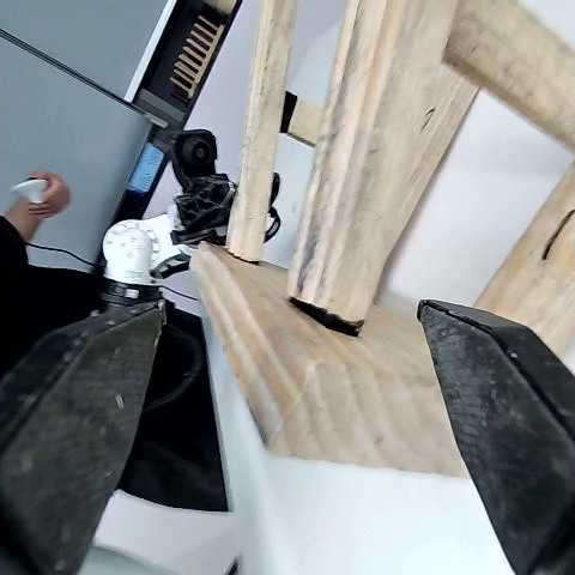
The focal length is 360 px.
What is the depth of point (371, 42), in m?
0.109
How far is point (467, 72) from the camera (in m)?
0.133
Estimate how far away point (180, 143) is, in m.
0.346
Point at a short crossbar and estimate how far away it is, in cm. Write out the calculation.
Position in the image: (542, 72)
Endpoints: (517, 112), (567, 45)
Apparent size = √((567 - 517)² + (112 - 45)²) = 84 px
Real size ≈ 3.1 cm
Distance = focal length × real size / apparent size = 360 × 3.1 / 84 = 13.3 cm
